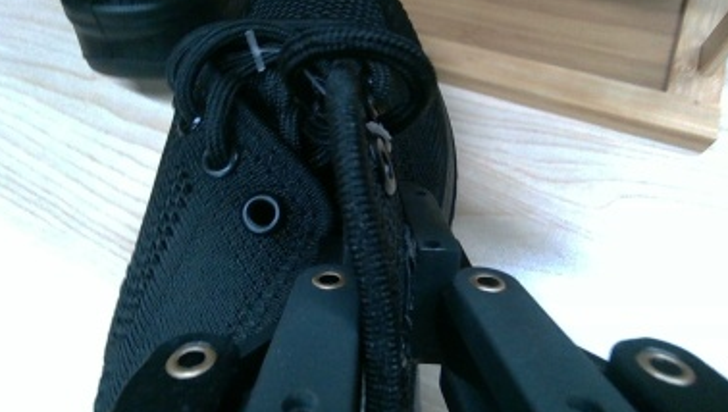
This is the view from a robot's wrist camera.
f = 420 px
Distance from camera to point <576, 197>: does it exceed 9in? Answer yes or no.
No.
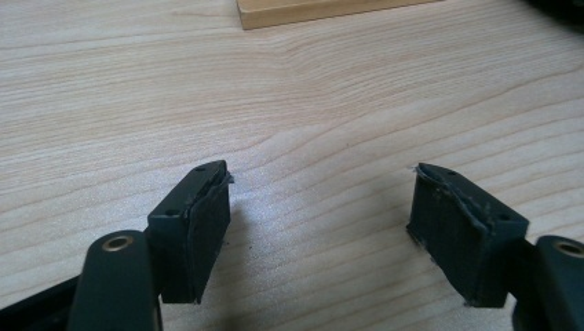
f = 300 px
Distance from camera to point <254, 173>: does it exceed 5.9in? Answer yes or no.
No.
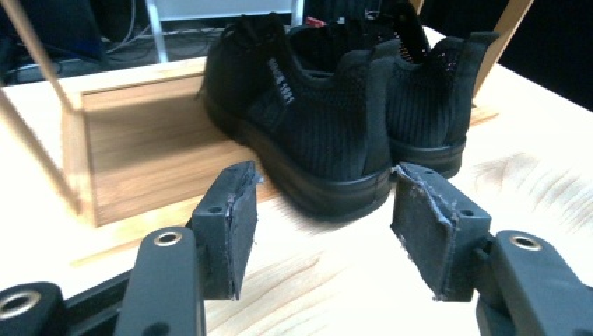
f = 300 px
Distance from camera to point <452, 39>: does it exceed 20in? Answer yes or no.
No.
